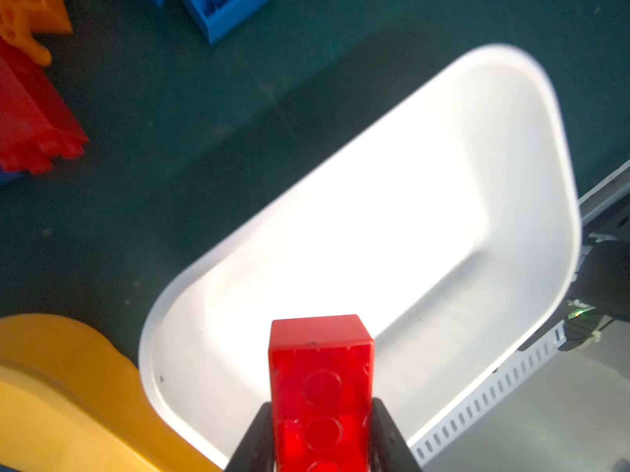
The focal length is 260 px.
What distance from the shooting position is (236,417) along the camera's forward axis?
0.149m

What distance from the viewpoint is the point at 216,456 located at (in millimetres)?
123

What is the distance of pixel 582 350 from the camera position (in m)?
0.299

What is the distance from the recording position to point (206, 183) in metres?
0.162

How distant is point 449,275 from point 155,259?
0.217 meters

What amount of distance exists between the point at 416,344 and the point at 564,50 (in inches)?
9.69

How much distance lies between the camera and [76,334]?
143mm

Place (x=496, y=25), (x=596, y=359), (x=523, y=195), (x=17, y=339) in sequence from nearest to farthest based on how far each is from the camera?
(x=17, y=339) → (x=523, y=195) → (x=496, y=25) → (x=596, y=359)

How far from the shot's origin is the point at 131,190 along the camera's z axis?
152mm

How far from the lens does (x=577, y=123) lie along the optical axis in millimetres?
232

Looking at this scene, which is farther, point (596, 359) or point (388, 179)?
point (596, 359)

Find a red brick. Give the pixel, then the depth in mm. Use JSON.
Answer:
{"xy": [320, 380], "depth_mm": 71}

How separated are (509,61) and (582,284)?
0.235 metres

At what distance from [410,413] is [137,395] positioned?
0.567 feet

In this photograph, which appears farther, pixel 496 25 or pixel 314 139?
pixel 496 25

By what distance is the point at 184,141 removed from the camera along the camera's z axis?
6.12 inches

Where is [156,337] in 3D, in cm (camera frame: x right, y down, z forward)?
(-6.6, 4.0, 10.9)

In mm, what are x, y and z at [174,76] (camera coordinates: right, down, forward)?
(-74, -79, 149)
